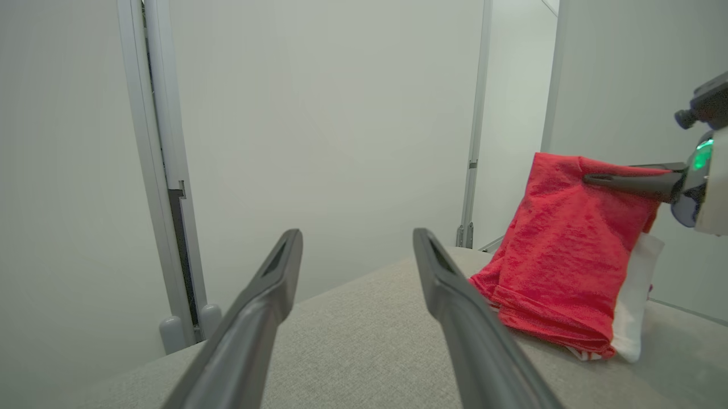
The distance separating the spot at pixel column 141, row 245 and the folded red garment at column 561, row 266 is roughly 62.9 cm.
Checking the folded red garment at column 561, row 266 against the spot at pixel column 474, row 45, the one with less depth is the folded red garment at column 561, row 266.
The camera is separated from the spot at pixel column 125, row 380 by 25.2 cm.
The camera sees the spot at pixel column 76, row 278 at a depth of 42.1 cm.
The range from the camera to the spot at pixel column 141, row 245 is 47.6 cm.
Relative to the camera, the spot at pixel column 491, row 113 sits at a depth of 111.8 cm.
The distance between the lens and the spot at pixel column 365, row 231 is 82.8 cm.
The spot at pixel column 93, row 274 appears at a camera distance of 43.6 cm.
